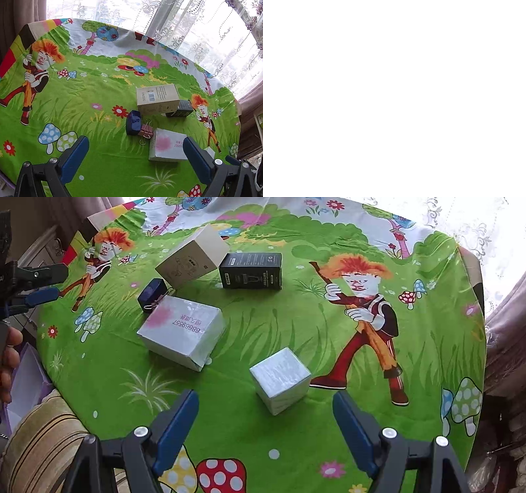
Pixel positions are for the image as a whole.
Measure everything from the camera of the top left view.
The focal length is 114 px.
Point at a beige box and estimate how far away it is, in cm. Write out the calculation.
Location: (157, 99)
Edges: (136, 102), (179, 97)
Apparent span = sqrt((179 - 136)^2 + (102 - 97)^2) = 43 px
True span ≈ 9.6 cm
Depth = focal length * true span / apparent span = 114 * 9.6 / 43 = 25.5 cm
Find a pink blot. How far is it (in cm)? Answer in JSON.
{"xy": [166, 147], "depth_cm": 22.0}
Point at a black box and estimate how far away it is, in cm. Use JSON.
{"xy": [181, 109], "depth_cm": 29.6}
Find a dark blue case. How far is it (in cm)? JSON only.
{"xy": [134, 125], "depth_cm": 23.1}
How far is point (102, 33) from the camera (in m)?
0.409
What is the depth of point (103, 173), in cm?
18.0
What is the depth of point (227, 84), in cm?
65.3
